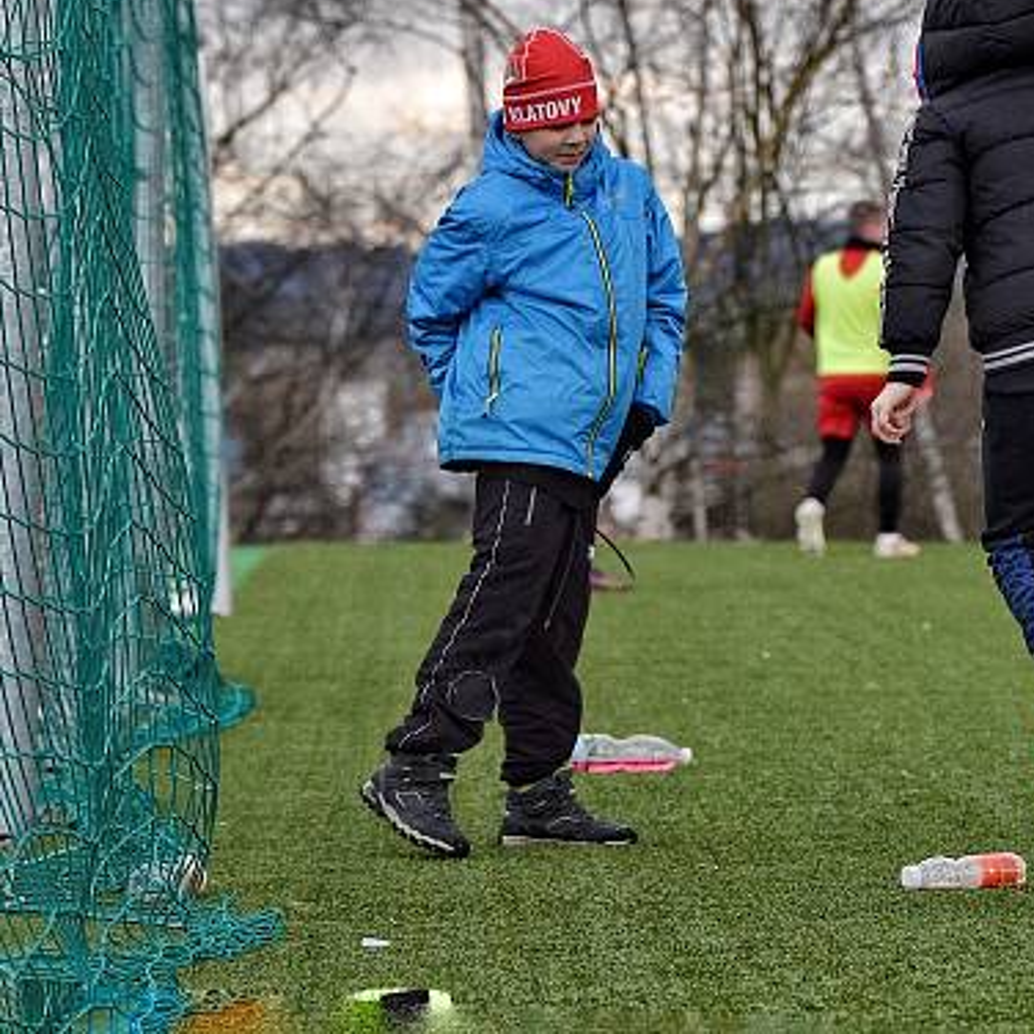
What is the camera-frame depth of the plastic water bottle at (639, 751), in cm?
1255.9
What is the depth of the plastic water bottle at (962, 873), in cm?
943.7
